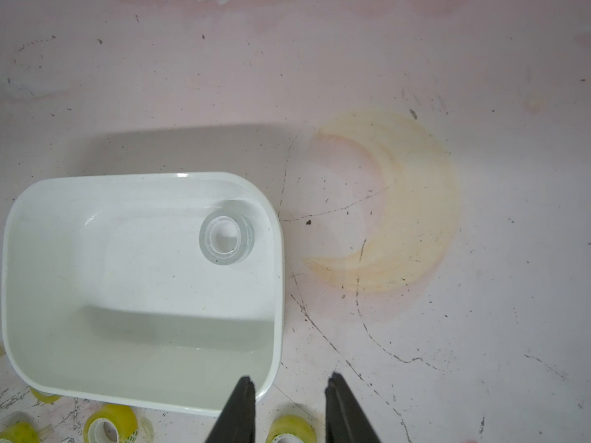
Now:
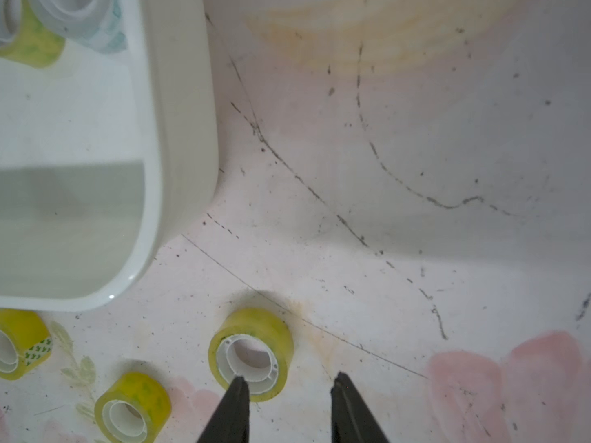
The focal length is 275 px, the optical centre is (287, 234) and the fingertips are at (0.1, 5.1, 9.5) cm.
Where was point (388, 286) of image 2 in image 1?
[375, 405]
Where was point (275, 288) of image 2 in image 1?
[307, 402]
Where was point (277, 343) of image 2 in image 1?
[309, 441]
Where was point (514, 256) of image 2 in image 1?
[442, 392]
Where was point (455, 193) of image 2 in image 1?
[408, 354]
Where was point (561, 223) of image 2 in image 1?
[462, 375]
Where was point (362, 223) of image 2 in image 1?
[360, 366]
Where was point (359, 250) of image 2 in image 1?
[358, 382]
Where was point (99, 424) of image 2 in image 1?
out of view
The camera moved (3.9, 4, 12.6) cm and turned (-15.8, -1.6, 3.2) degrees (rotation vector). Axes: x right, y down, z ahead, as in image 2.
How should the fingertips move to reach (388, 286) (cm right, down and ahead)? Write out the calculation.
In image 1: (375, 405)
Lens distortion: small, but non-square pixels can throw off triangulation
Depth ≈ 13.9 cm
Right of the camera ≈ 5.2 cm
Down from the camera ≈ 2.5 cm
Offset = (right, down, depth) - fingertips = (5.2, 2.5, 13.9) - (0.1, 5.1, 9.5) = (5.1, -2.6, 4.4) cm
Would closing now pinch that exact spot? no
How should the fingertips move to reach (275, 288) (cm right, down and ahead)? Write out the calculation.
In image 1: (307, 402)
Lens distortion: small
With the camera's turn undone = (307, 402) rotated by (15.8, 1.6, -3.2) degrees = (318, 310)
Shift in x = 318 - 275 = 43 px
Pixels from centre = 318 - 287 = 31 px
Depth = (focal length × move right - pixels from centre × move ahead) / shift = (275 × 3.9 - 31 × 12.6) / 43 = (1072.5 - 390.6) / 43 = 681.9 / 43 = 15.9 cm
Right of the camera ≈ -0.6 cm
Down from the camera ≈ 2.9 cm
Offset = (right, down, depth) - fingertips = (-0.6, 2.9, 15.9) - (0.1, 5.1, 9.5) = (-0.7, -2.2, 6.4) cm
Would closing now pinch that exact spot? no
